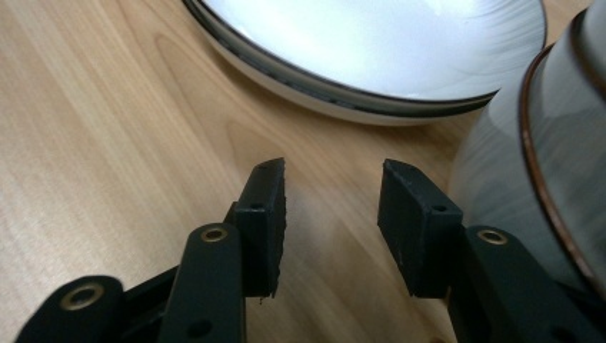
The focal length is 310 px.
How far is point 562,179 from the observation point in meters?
0.061

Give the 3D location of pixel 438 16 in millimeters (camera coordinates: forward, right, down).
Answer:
(178, 78, -89)

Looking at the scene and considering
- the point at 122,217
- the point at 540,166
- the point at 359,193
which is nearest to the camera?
the point at 540,166

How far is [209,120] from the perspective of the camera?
0.130m

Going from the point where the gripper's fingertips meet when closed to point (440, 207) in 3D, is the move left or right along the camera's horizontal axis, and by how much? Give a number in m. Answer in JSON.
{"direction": "right", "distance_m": 0.023}

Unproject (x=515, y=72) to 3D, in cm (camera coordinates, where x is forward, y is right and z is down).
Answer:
(12.8, 8.9, -4.1)

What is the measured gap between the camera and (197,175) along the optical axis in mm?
118

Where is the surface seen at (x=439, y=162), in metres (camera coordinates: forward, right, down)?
(0.145, 0.064, -0.004)

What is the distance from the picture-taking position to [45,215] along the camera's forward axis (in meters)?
0.101

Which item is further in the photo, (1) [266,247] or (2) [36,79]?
(2) [36,79]

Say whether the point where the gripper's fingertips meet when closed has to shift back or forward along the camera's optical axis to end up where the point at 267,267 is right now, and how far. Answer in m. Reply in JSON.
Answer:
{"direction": "back", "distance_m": 0.040}

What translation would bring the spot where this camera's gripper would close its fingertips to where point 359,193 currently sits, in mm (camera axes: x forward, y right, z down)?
(16, 15, 3)

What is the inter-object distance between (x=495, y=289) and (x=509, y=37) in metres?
0.149

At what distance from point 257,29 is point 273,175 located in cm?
9.1

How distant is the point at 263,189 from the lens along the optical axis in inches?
3.04

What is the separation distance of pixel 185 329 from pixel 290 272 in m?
0.066

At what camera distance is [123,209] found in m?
0.107

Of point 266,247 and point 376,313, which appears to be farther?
point 376,313

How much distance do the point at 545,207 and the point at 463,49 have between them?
0.127 m

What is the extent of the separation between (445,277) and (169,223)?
3.44 inches

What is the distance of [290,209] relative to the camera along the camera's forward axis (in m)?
0.119

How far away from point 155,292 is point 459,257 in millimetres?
64

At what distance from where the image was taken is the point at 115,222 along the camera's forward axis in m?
0.104

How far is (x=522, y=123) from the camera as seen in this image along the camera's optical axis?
73 millimetres

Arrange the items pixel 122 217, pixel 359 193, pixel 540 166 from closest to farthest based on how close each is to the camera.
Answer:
pixel 540 166 → pixel 122 217 → pixel 359 193

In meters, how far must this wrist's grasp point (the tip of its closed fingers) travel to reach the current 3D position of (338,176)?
0.019
